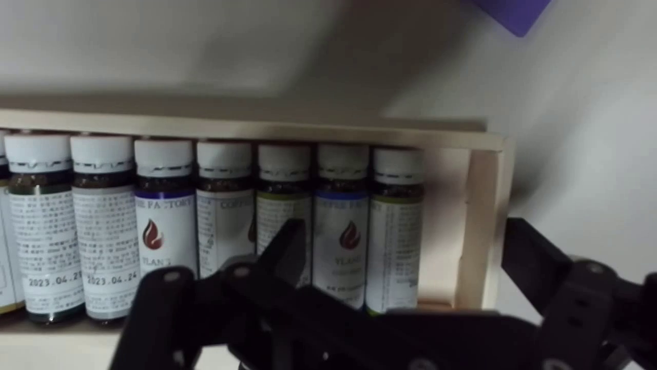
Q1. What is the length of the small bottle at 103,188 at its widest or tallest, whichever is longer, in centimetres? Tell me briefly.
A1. That's around 7.6 centimetres.

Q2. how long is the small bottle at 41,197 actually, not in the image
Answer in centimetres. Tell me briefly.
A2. Approximately 7.6 centimetres.

